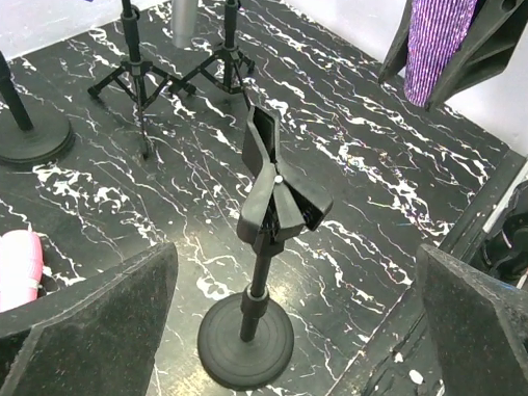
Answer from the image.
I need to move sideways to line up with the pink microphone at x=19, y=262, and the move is 303 mm left.
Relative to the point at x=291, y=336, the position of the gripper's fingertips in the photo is higher.
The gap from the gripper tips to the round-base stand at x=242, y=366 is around 335 mm.
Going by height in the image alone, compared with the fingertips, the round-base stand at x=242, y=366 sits lower.
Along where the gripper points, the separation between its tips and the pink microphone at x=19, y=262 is 148 mm.
